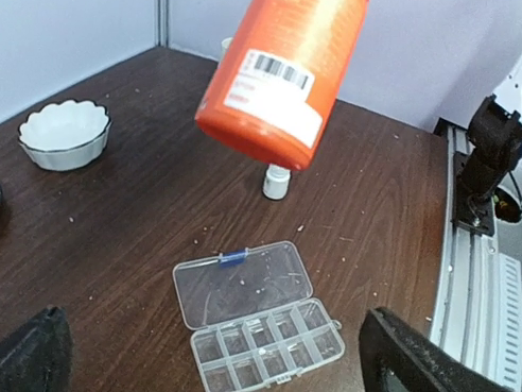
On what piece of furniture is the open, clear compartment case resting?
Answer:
Table
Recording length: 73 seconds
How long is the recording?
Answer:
73 seconds
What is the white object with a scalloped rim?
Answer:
It is a bowl.
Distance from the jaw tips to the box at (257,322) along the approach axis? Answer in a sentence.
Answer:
The box at (257,322) is 14.8 cm ahead.
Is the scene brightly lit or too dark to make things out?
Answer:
The scene is lit well enough to make out the objects clearly.
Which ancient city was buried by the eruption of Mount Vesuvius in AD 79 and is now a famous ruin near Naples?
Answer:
Pompeii
